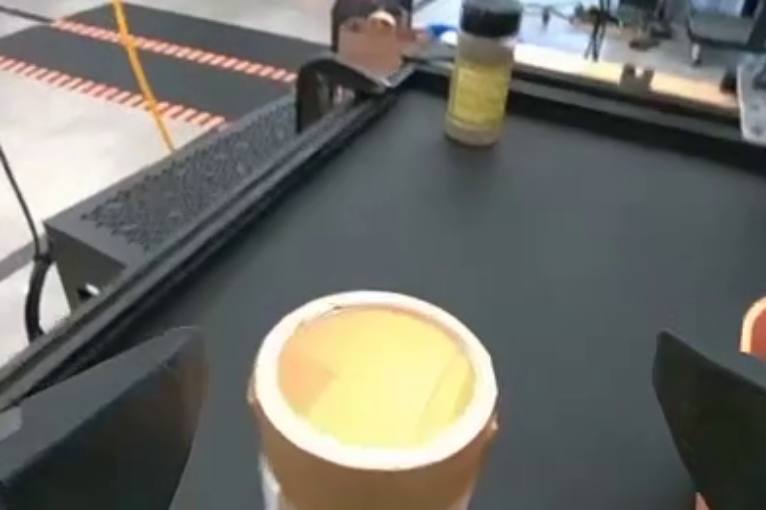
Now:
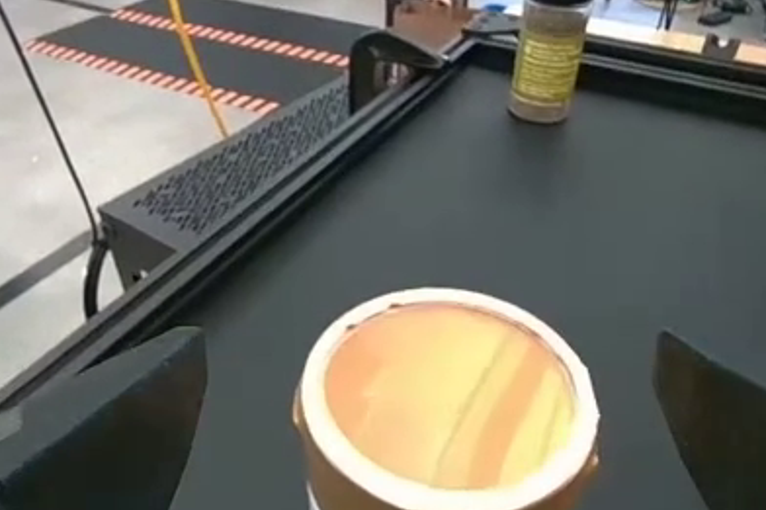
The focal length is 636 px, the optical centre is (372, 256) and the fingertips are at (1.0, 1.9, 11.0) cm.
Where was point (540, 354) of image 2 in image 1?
[451, 344]
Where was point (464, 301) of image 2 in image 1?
[395, 303]
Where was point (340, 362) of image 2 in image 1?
[290, 353]
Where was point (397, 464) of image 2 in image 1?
[337, 431]
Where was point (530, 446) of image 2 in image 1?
[441, 414]
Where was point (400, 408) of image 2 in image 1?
[339, 389]
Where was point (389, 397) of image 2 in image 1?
[331, 381]
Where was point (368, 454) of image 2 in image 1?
[313, 424]
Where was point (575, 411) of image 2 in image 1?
[476, 386]
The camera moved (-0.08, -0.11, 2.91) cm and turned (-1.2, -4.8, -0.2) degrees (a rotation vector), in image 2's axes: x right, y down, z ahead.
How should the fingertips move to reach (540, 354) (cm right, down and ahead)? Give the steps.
Match in image 1: (451, 344)
Lens distortion: small
Without the rotation = (451, 344) rotated by (1.2, 4.8, 0.2) degrees = (505, 332)
Parallax in x = 505 - 540 = -35 px
Pixels from centre = 505 - 372 = 133 px
Depth = (focal length · move right - pixels from centre · move ahead) / parallax = (636 · (-0.08) - 133 · 2.91) / (-35) = (-50.88 - 387.03) / (-35) = -437.91 / (-35) = 12.5 cm
Right of the camera = (x - centre x) · depth / focal length = (540 - 372) · 12.5 / 636 = 3.3 cm
Down from the camera = (y - centre y) · depth / focal length = (354 - 256) · 12.5 / 636 = 1.9 cm
Offset = (right, down, depth) - fingertips = (3.3, 1.9, 12.5) - (1.0, 1.9, 11.0) = (2.3, 0.0, 1.5) cm
Between the fingers? maybe
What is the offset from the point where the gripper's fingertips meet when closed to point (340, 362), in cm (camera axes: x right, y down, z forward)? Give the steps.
Match in image 1: (290, 353)
Lens distortion: small
Without the rotation = (290, 353) rotated by (1.2, 4.8, 0.2) degrees = (344, 339)
Parallax in y = 339 - 362 = -23 px
Pixels from centre = 339 - 256 = 83 px
Depth = (focal length · move down - pixels from centre · move ahead) / parallax = (636 · (-0.11) - 83 · 2.91) / (-23) = (-69.96 - 241.53) / (-23) = -311.49 / (-23) = 13.5 cm
Right of the camera = (x - centre x) · depth / focal length = (340 - 372) · 13.5 / 636 = -0.7 cm
Down from the camera = (y - centre y) · depth / focal length = (362 - 256) · 13.5 / 636 = 2.2 cm
Offset = (right, down, depth) - fingertips = (-0.7, 2.2, 13.5) - (1.0, 1.9, 11.0) = (-1.7, 0.3, 2.5) cm
Between the fingers? no
